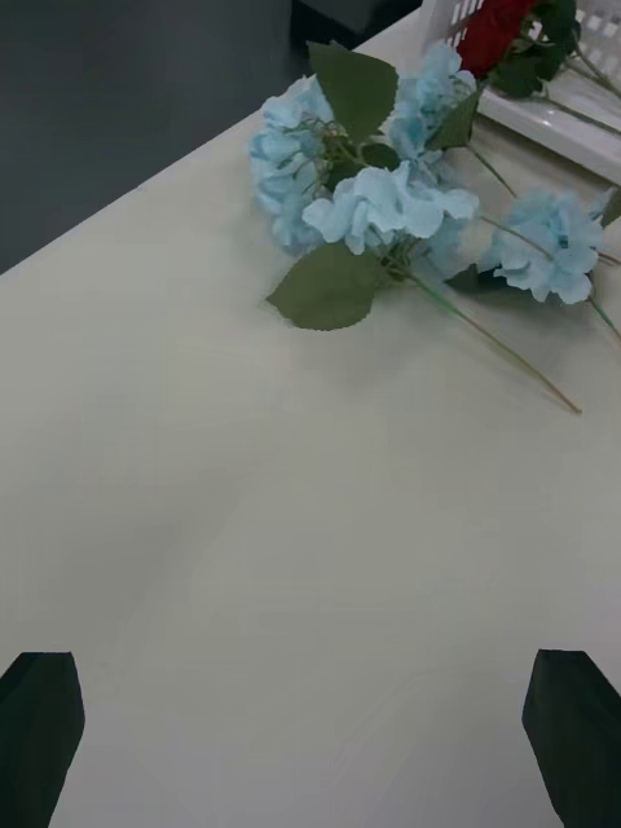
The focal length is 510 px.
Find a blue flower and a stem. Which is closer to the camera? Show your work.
Blue flower: pixel (572, 242), depth ~ 44.2 cm
Stem: pixel (492, 168), depth ~ 60.9 cm
Depths: 44.2 < 60.9
Answer: blue flower
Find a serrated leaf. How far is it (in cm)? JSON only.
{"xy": [361, 96], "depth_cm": 44.2}
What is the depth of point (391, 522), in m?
0.37
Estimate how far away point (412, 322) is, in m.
0.47
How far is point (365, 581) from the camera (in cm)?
34.9
